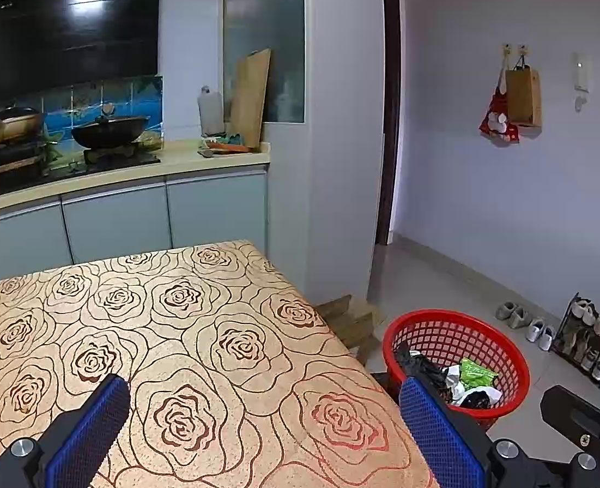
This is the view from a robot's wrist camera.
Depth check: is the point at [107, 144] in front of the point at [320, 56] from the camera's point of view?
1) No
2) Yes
1)
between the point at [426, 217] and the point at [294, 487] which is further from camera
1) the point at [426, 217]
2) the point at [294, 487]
1)
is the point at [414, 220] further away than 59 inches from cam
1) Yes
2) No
1)
